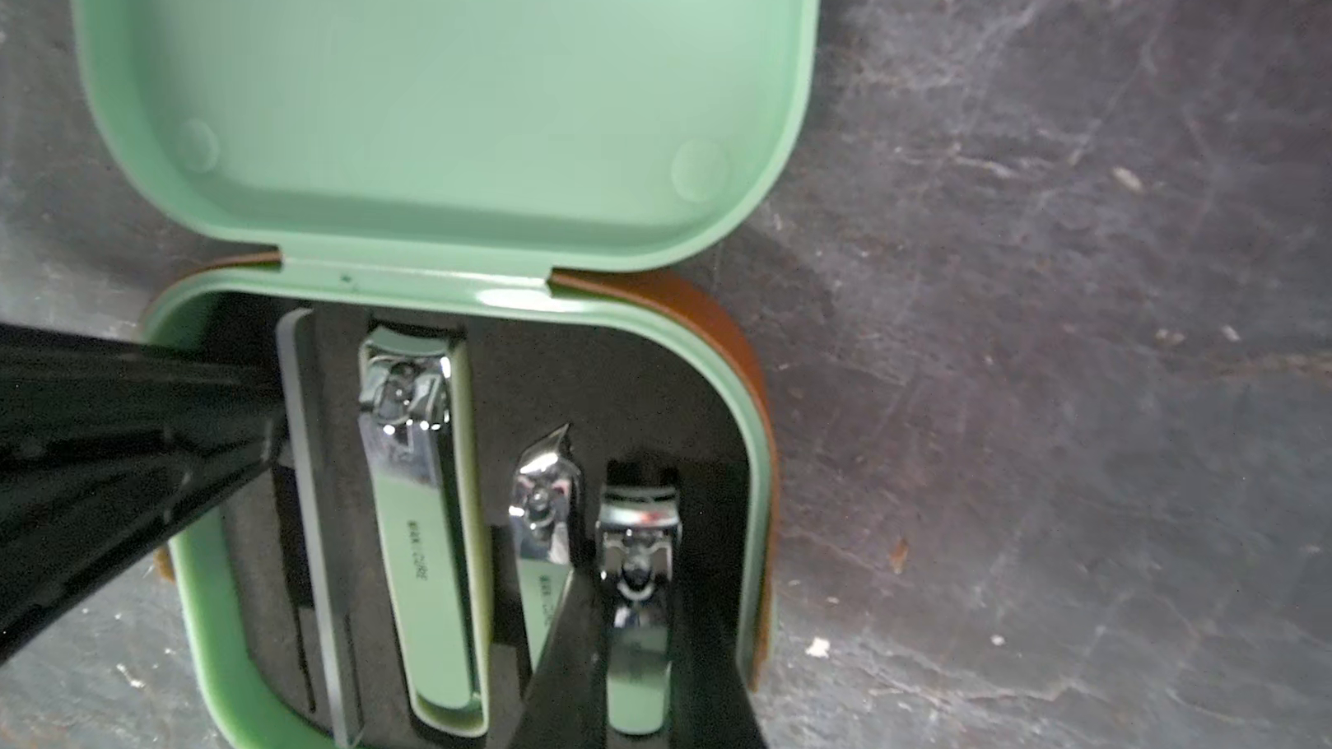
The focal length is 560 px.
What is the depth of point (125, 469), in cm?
7.9
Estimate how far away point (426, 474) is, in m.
0.095
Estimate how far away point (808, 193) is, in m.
0.089
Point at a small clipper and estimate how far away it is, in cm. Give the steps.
Location: (640, 523)
Endpoints: (638, 487), (638, 735)
Span in the image = 735 - 487 = 248 px
True span ≈ 4.0 cm
Depth = focal length × true span / span in the image = 560 × 4.0 / 248 = 9.0 cm
